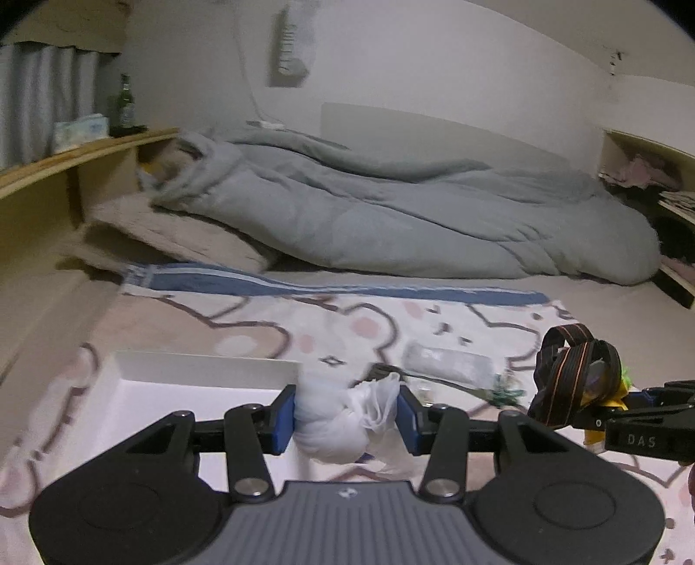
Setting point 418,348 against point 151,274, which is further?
point 151,274

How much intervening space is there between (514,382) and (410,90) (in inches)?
43.68

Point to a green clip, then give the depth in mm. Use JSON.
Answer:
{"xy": [504, 391], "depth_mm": 435}

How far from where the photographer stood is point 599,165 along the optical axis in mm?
1172

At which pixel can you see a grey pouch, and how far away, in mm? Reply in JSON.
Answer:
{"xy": [447, 363], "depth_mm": 471}

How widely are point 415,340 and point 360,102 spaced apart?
0.973 metres

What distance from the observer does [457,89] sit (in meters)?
1.002

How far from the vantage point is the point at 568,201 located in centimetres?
102.0

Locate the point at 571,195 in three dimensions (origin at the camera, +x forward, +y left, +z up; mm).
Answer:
(1029, -918, 498)

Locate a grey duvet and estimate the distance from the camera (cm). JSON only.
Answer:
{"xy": [391, 217], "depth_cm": 78.1}

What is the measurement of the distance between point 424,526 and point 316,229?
70.3cm

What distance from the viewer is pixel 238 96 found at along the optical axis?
95.3 centimetres

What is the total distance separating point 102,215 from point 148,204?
0.360ft

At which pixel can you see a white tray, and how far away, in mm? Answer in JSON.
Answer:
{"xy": [200, 370], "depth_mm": 396}

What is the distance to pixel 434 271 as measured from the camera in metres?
0.774

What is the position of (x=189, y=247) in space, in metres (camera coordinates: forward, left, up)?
(0.588, 0.319, 0.141)

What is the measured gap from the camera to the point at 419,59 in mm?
928

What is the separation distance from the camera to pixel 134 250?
1.920ft

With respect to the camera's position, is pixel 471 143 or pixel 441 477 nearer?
pixel 441 477

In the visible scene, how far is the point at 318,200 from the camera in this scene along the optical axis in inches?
29.45

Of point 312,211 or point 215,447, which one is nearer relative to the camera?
point 215,447
